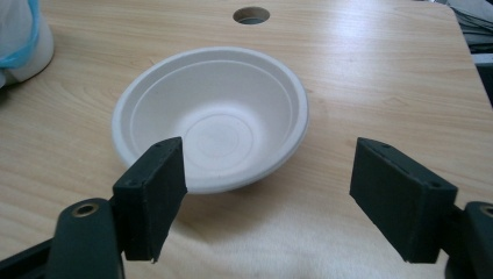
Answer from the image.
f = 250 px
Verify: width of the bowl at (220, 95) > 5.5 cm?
yes
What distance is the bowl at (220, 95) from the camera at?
22 cm
